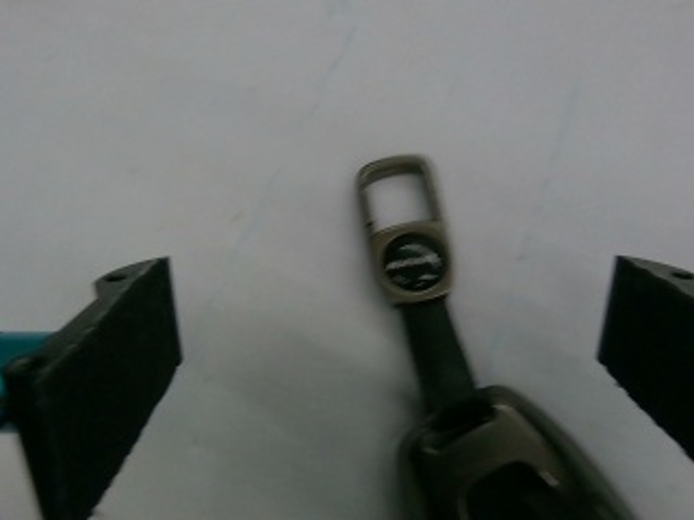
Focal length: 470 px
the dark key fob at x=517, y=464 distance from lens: 9.3 cm
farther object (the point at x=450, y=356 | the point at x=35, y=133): The point at x=35, y=133
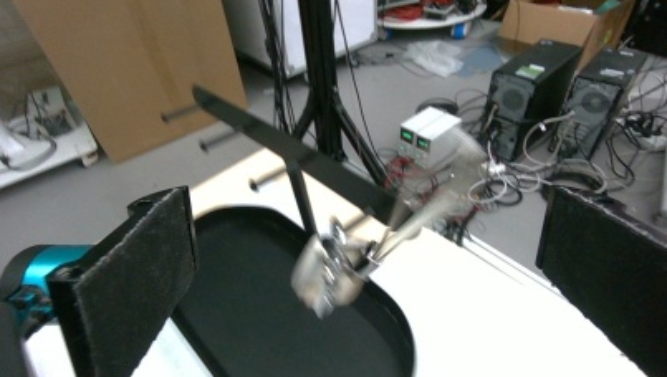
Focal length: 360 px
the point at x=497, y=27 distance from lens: 256.7 cm
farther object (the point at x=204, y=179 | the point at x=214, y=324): The point at x=204, y=179
